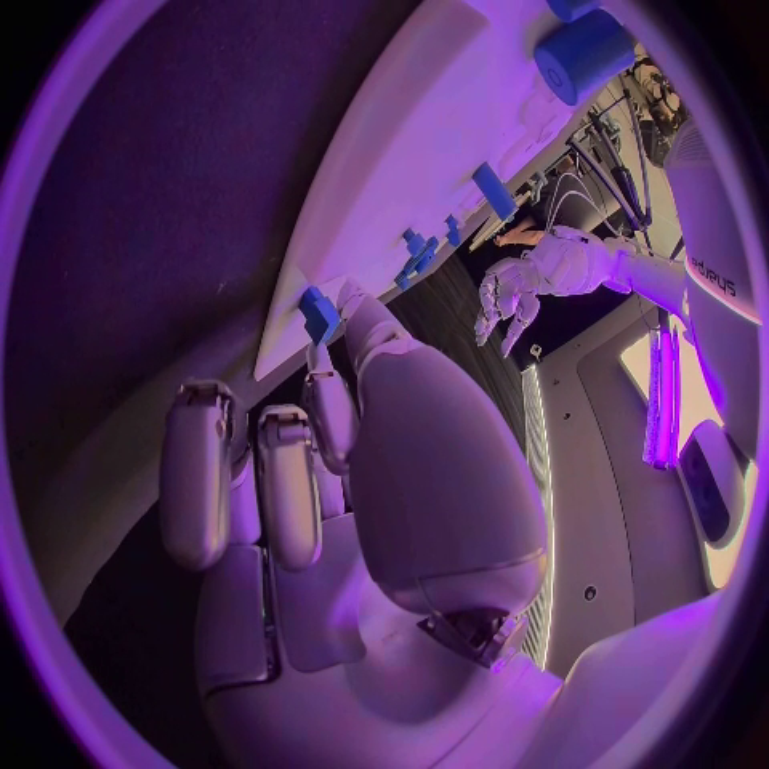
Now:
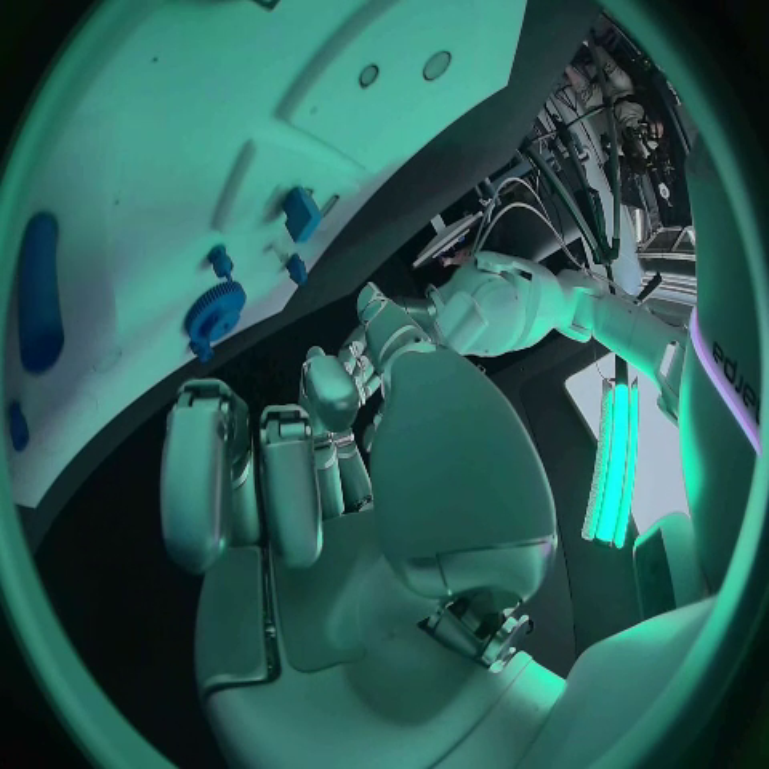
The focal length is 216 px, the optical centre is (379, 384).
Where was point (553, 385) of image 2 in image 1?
[609, 358]
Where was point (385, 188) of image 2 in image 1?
hidden
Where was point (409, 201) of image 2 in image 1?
hidden
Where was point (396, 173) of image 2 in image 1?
hidden
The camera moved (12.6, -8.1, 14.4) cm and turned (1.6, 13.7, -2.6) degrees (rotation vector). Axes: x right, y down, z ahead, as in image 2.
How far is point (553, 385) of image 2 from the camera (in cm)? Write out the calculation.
In image 1: (609, 358)
Lens distortion: too large to triangulate
Depth by eye: about 199.9 cm
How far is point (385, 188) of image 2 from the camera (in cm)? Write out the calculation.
In image 1: hidden, so can't triangulate
Depth by eye: about 21.5 cm
